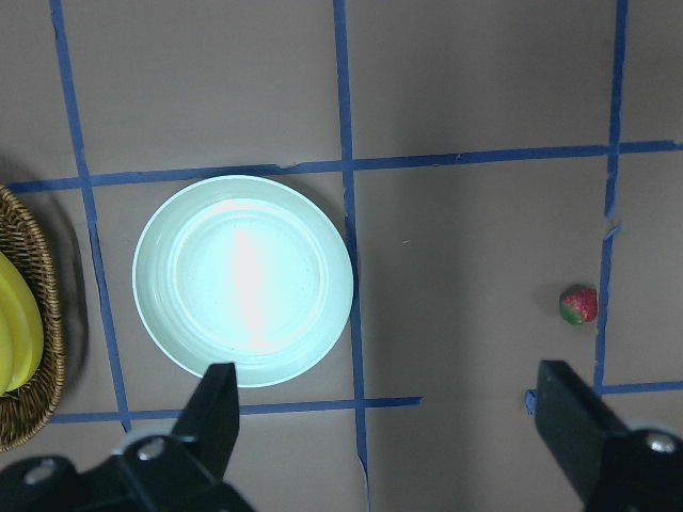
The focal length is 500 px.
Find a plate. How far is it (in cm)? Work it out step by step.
Pixel: (242, 280)
Edges: (135, 253), (350, 307)
Apparent size = √((350 - 135)² + (307 - 253)²) = 222 px
True size ≈ 19.9 cm
Depth = focal length · true size / apparent size = 500 · 19.9 / 222 = 44.8 cm
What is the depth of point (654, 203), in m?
0.46
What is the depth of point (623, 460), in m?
0.10
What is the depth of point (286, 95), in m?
0.44
